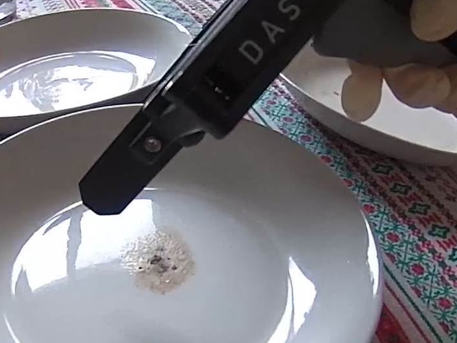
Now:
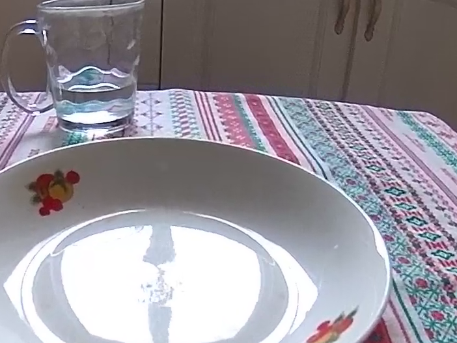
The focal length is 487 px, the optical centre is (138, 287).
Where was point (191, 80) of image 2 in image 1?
out of view
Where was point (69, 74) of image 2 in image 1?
out of view
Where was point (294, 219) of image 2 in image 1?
[138, 41]
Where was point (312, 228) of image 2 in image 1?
[149, 43]
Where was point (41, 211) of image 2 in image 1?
out of view
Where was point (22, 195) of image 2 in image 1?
out of view
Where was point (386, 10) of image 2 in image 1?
out of view
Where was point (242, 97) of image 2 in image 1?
out of view
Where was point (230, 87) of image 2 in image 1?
out of view
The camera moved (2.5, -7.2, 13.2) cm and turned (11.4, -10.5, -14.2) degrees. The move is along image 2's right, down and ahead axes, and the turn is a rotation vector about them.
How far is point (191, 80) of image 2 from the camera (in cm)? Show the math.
Same point in image 1: out of view, so can't triangulate
Depth: about 88.9 cm
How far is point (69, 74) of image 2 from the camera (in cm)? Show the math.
Same point in image 1: out of view, so can't triangulate
Depth: about 32.4 cm
